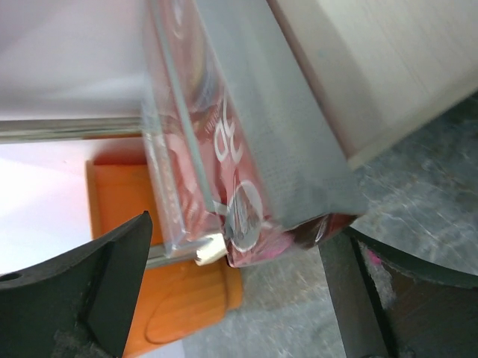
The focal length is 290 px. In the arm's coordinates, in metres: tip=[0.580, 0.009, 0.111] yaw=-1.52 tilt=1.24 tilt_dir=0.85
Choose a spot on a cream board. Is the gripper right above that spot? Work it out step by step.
Cream board: at (387, 63)
Spot straight below the gripper: (365, 201)
Error right in the image ≈ 0.062 m
Error up in the image ≈ 0.066 m
Image right, in the arm's axes = (cos(yaw), sin(yaw)) = (cos(-1.52), sin(-1.52)) = (0.051, -0.999)
Image up, in the arm's axes = (-sin(yaw), cos(yaw)) = (0.999, 0.051)
Move = error right · image right + error up · image up = 0.062 · (0.051, -0.999) + 0.066 · (0.999, 0.051) = (0.069, -0.059) m
Target = tip + move = (0.580, 0.009) + (0.069, -0.059) = (0.649, -0.050) m
Length of the move = √(0.069² + (-0.059)²) = 0.091 m
Lined up (within 0.02 m)? 0.091 ≥ 0.02, so no
